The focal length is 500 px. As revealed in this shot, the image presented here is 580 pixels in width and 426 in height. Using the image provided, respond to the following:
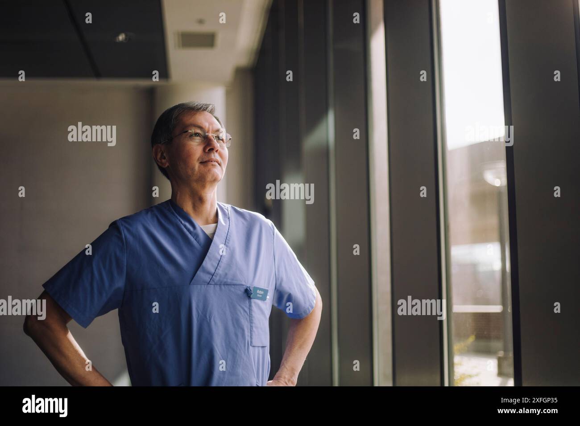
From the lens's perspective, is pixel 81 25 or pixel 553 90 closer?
pixel 553 90

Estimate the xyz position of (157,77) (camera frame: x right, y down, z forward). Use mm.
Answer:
(-474, -486, 1772)

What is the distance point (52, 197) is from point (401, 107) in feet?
4.03

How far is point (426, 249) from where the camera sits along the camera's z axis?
144 cm

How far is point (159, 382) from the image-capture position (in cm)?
126

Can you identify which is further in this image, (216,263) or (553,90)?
(216,263)

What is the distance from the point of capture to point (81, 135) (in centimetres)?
178

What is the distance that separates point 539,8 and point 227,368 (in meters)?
1.15

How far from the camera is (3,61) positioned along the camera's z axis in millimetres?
1979

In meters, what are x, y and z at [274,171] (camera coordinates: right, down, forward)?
(-0.06, -0.16, 1.94)

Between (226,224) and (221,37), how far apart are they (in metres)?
0.87

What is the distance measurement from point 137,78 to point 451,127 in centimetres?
117

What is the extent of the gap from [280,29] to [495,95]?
1269mm

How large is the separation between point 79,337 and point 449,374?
39.2 inches

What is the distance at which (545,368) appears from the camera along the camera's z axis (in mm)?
1074

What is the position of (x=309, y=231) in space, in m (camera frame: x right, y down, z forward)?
(0.08, 0.07, 2.00)

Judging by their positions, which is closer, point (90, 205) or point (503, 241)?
point (503, 241)

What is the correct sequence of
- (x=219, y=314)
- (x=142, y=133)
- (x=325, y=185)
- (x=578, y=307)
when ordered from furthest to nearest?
1. (x=325, y=185)
2. (x=142, y=133)
3. (x=219, y=314)
4. (x=578, y=307)

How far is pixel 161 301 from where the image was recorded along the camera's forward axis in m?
1.26

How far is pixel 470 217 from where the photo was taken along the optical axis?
4.33 feet

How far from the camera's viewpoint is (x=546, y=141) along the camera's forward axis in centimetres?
111

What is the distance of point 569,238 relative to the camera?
107cm

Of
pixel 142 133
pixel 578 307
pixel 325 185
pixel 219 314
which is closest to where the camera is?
pixel 578 307
